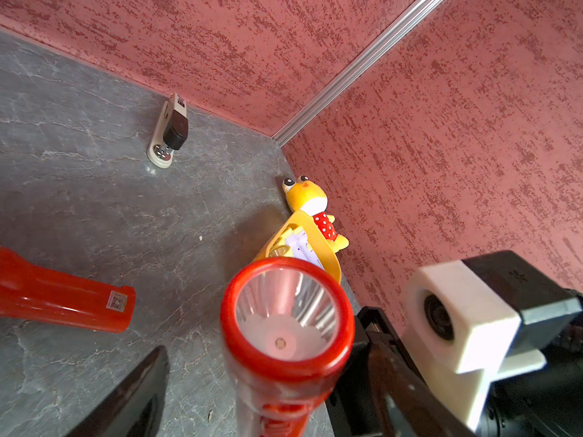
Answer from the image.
the spot at pixel (481,243) depth = 24.8in
the spot at pixel (25,345) depth = 6.7in
the spot at pixel (144,416) depth = 3.0in
the spot at pixel (402,140) depth = 27.4in
the spot at pixel (90,176) depth = 10.5in
the spot at pixel (559,134) depth = 22.2in
the spot at pixel (370,55) camera distance = 27.3in
dist the spot at pixel (144,416) to the spot at pixel (90,176) = 11.4in
